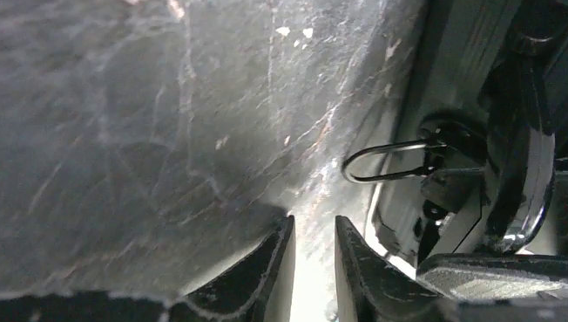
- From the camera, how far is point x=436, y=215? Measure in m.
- 0.203 m
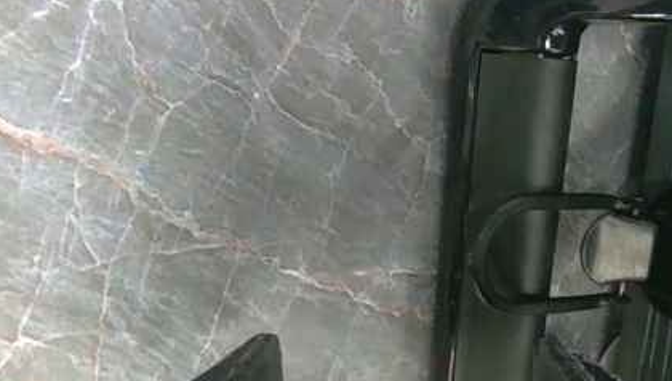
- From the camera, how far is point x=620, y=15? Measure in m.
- 0.140 m
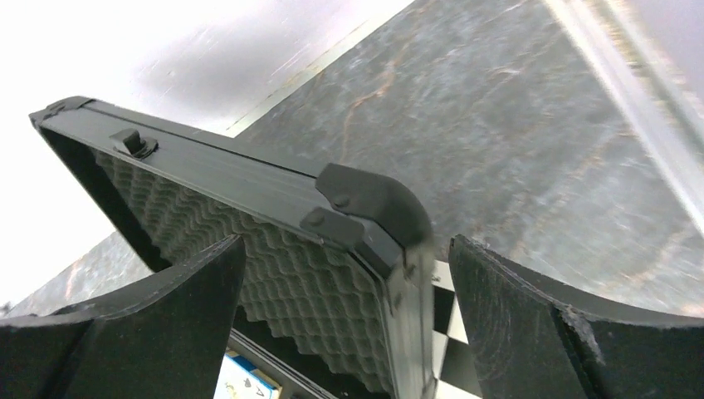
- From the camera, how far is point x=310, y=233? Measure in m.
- 0.133 m
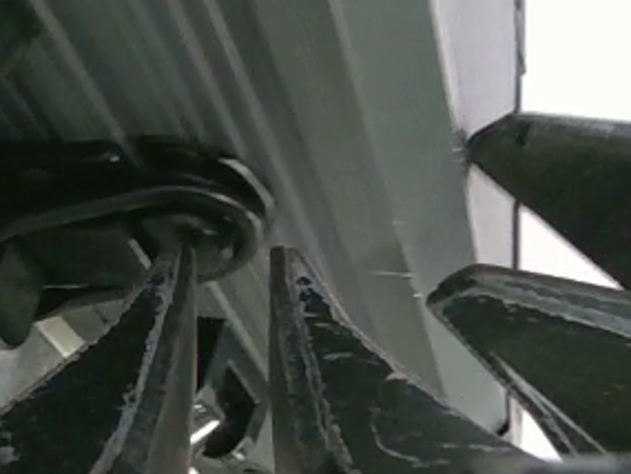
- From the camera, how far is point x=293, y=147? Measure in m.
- 0.142 m
